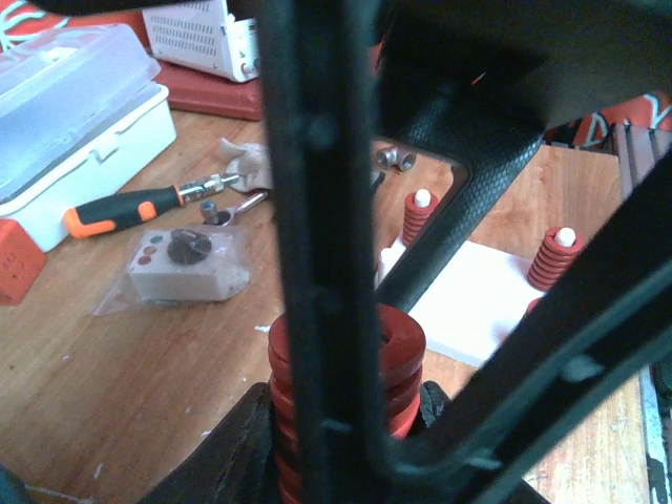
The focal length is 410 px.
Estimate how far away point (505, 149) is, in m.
0.104
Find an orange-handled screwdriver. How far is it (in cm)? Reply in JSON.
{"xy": [125, 210], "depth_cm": 43.5}
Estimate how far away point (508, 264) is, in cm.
37.9
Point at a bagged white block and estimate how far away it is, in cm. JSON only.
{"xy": [185, 263], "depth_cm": 36.0}
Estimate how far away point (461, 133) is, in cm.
10.3
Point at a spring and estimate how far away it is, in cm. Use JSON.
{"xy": [393, 352], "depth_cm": 7.2}
